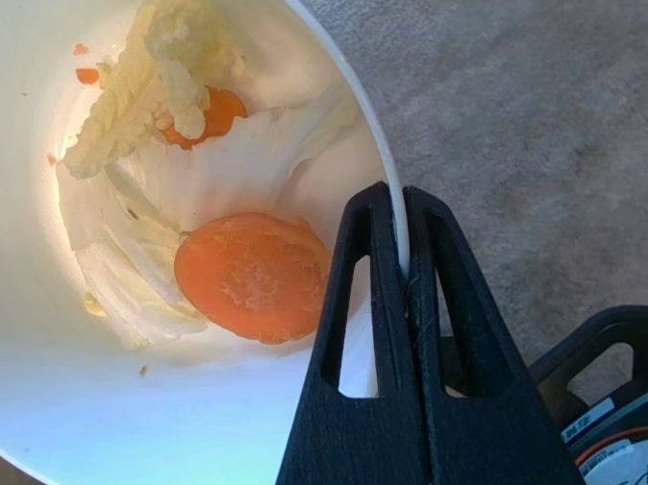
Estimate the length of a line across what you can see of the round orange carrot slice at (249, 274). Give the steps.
True size ≈ 3.2 cm
Edge pixels: (237, 334), (262, 214)
Size in the image = √((262 - 237)² + (334 - 214)²) = 123 px
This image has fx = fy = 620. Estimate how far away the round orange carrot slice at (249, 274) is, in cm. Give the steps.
Distance from the camera = focal length × true size / size in the image = 620 × 3.2 / 123 = 16.1 cm
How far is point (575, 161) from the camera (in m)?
0.744
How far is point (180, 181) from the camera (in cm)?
15.8
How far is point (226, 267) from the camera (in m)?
0.159
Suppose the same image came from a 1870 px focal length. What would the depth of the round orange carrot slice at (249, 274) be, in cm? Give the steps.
Distance from the camera = focal length × true size / size in the image = 1870 × 3.2 / 123 = 48.7 cm
